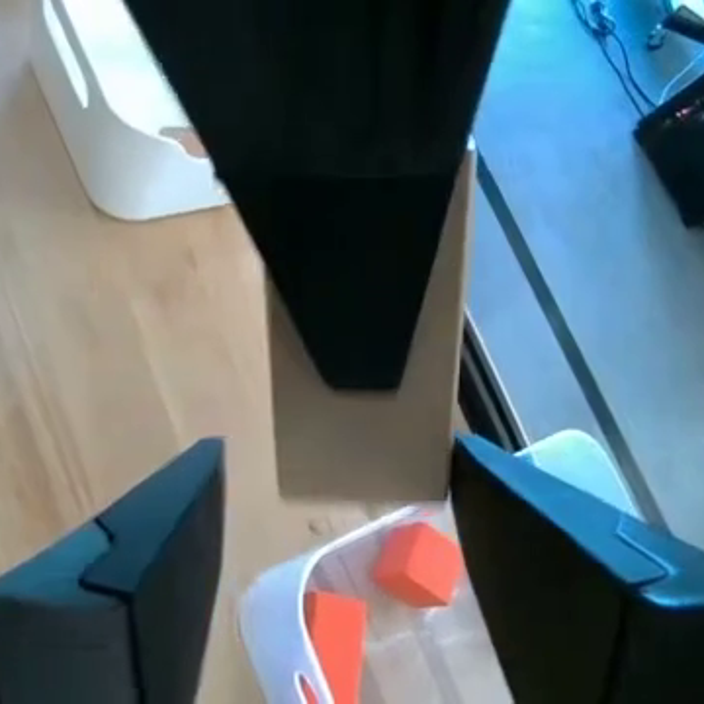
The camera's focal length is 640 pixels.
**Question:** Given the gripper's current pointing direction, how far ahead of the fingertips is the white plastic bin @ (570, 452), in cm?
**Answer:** 20.8 cm

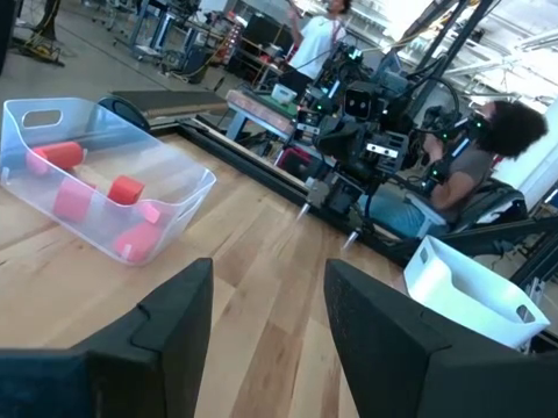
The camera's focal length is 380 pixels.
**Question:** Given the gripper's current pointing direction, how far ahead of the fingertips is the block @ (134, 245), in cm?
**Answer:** 22.2 cm

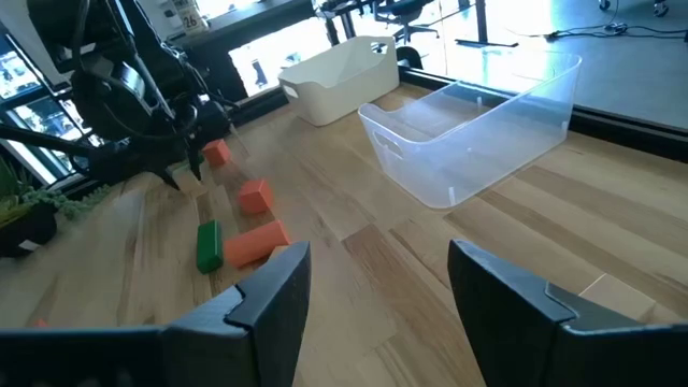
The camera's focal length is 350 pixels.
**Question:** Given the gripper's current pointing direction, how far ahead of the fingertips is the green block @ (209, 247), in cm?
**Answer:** 23.7 cm

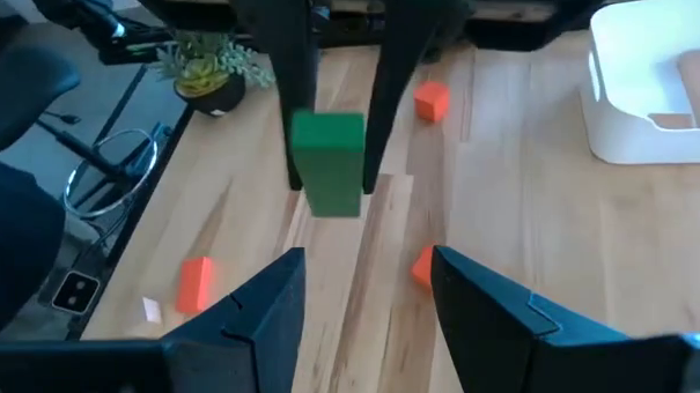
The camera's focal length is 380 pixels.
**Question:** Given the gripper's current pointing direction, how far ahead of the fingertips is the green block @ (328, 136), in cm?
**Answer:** 2.3 cm

